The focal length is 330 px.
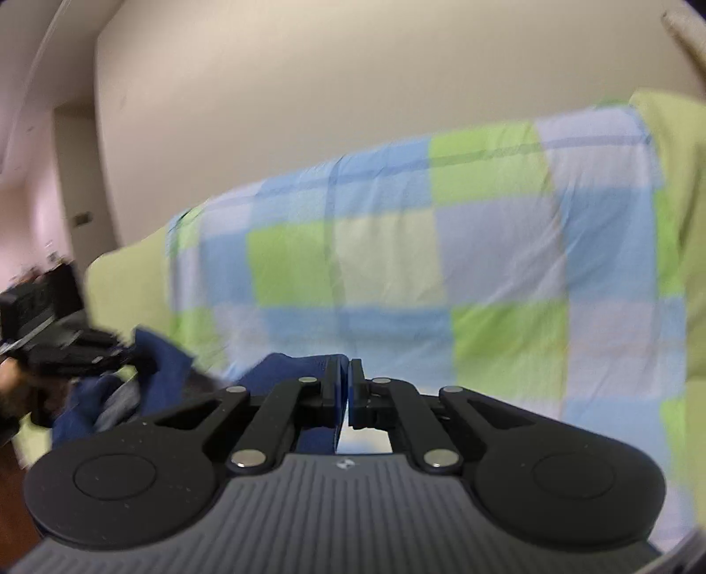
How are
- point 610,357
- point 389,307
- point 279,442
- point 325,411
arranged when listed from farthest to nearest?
point 389,307, point 610,357, point 325,411, point 279,442

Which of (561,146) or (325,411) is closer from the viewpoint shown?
(325,411)

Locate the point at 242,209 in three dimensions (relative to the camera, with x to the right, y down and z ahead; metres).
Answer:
(-0.200, -0.158, 0.576)

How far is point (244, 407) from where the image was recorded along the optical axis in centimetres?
8.2

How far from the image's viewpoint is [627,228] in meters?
0.276

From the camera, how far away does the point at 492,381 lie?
394 millimetres

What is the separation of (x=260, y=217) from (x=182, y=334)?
0.372 meters

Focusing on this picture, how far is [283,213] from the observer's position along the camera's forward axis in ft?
1.699

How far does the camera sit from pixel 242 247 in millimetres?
566

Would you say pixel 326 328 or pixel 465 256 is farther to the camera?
pixel 326 328

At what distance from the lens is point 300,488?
0.167 feet

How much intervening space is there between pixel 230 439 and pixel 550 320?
0.385 meters

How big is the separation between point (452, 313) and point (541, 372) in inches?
5.55

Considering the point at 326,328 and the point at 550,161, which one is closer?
the point at 550,161

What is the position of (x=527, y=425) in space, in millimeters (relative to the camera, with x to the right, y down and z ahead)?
(43, 32, 68)

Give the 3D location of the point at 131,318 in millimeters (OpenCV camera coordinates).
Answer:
(-699, 77, 882)

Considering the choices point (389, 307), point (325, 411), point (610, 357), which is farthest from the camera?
point (389, 307)

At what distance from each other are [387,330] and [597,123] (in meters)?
0.408

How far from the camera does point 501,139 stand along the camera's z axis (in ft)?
1.188

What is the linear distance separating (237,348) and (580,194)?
62.2 centimetres

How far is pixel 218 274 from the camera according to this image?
2.010ft

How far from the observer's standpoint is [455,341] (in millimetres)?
411

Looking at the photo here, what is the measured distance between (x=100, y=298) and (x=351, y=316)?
3.590 ft
